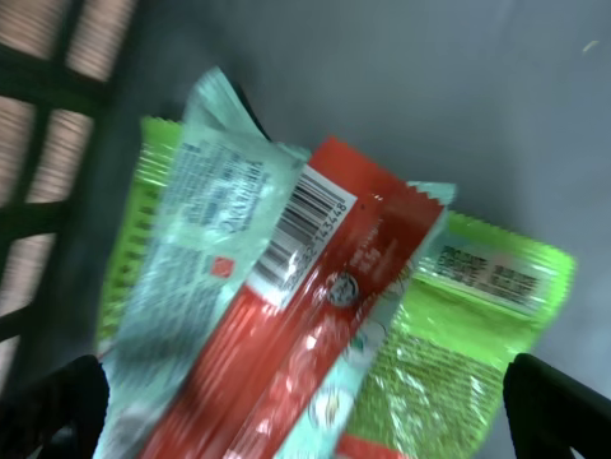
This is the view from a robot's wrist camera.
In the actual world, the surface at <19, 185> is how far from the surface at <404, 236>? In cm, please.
~10.4cm.
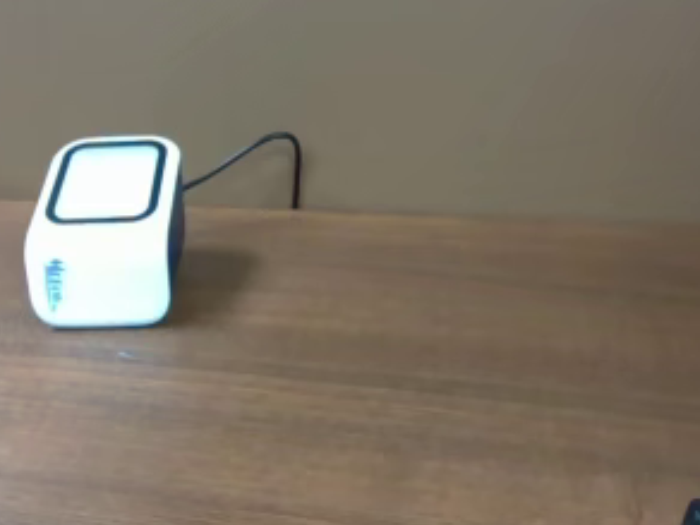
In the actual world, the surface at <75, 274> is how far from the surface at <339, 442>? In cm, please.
~19.8cm.
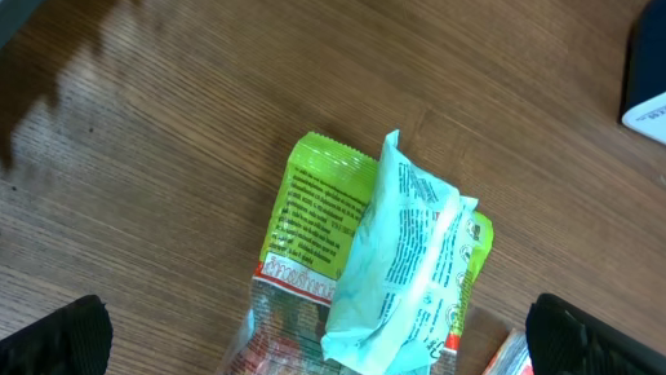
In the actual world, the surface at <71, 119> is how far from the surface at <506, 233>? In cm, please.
~27.3cm.
